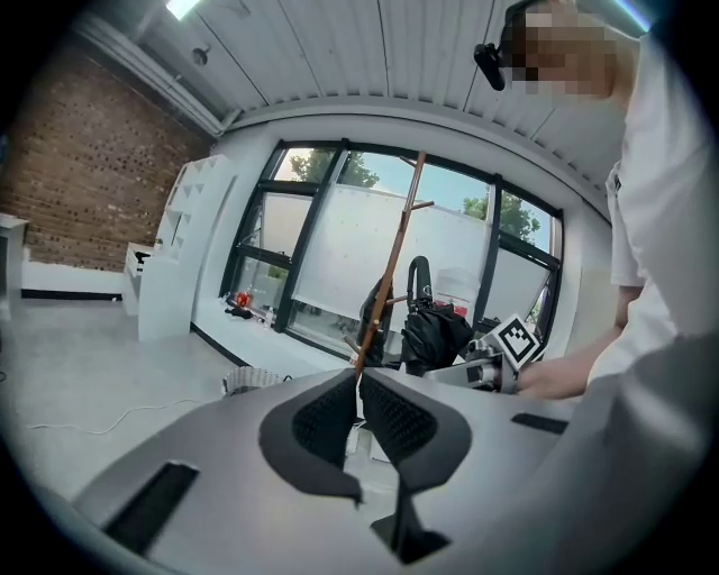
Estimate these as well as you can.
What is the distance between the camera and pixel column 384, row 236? 151.2 cm
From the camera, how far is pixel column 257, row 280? 175.1 cm
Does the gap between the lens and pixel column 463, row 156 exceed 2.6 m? no
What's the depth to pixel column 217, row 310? 144.6 cm
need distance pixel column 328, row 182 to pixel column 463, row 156 136.8 cm
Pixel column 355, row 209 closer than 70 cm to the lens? no
